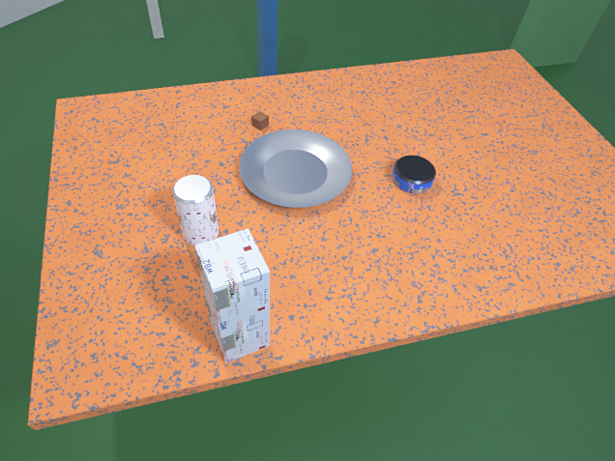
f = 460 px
Query: Which one is deeper in the image, the can near (413,174) or the point at (191,194)?
[A] the point at (191,194) [B] the can near (413,174)
Result: [B] the can near (413,174)
Query: How far away from the viewer does the box near (236,293) sit?
[A] 28.5cm [B] 20.3cm [C] 56.1cm [D] 40.0cm
Result: [C] 56.1cm
Query: Does the point at (237,251) sit beyond the 100cm mark from the camera?
[A] No [B] Yes
Result: [A] No
Query: I'd like to know which is nearer the camera: the point at (284,65) or the point at (463,124).
[A] the point at (463,124) [B] the point at (284,65)
Result: [A] the point at (463,124)
Query: How far is the can near (413,174) located from the plate near (295,168)?
[A] 52.2cm [B] 24.1cm [C] 35.5cm
Result: [B] 24.1cm
